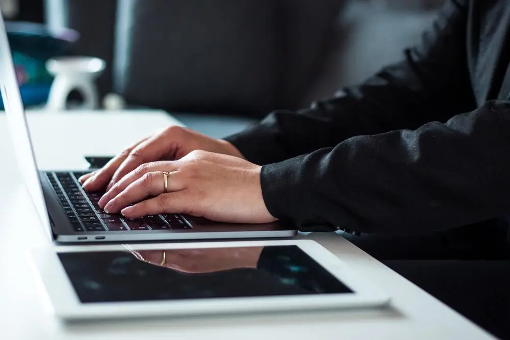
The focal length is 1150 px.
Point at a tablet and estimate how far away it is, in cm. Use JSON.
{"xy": [199, 278], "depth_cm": 78.0}
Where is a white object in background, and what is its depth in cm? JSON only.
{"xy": [74, 80], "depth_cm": 227.9}
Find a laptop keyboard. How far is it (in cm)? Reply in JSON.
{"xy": [96, 215], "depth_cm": 92.9}
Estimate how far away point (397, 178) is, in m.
0.904
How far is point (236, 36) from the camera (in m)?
2.323
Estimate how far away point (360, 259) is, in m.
0.866
